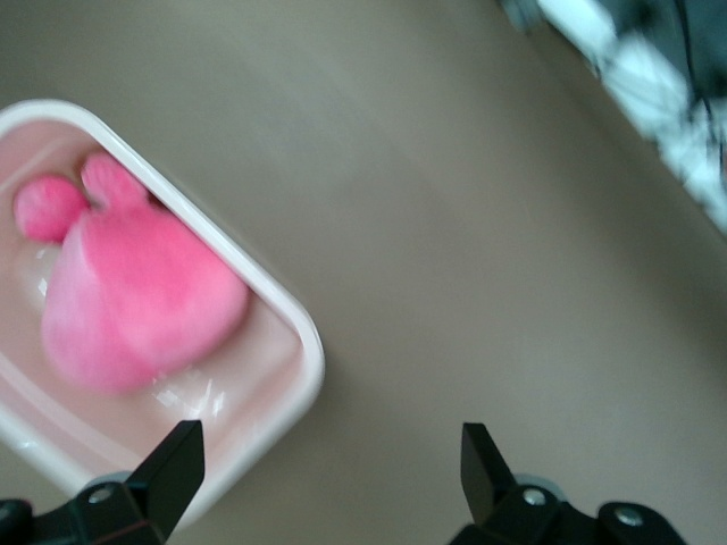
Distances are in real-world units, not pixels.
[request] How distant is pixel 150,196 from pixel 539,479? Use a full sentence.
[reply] The distance of pixel 539,479 from pixel 150,196 is about 0.552m.
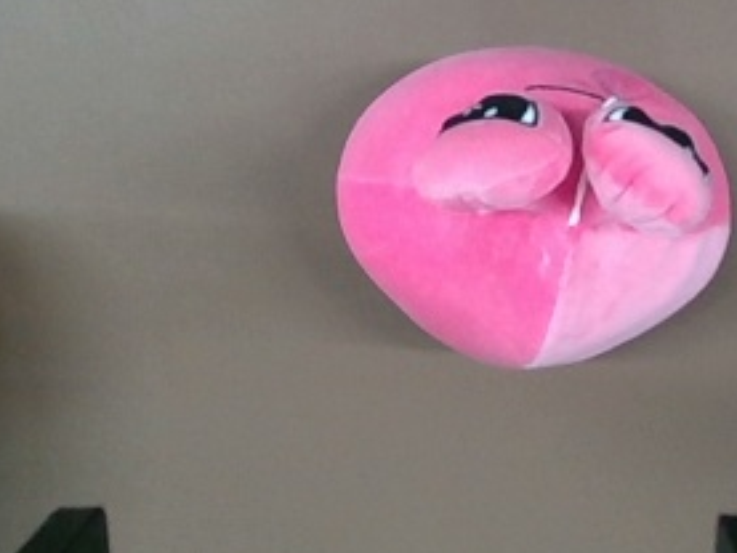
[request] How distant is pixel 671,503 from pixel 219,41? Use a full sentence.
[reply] The distance of pixel 219,41 from pixel 671,503 is about 0.358m.
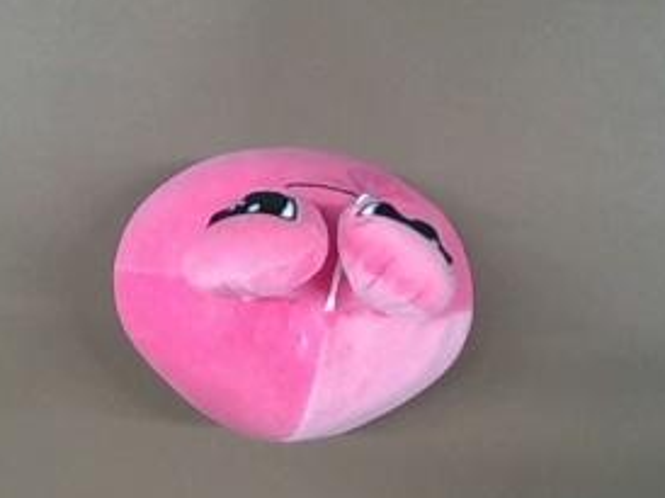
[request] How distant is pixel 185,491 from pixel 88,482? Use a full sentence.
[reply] The distance of pixel 88,482 from pixel 185,491 is about 0.060m.
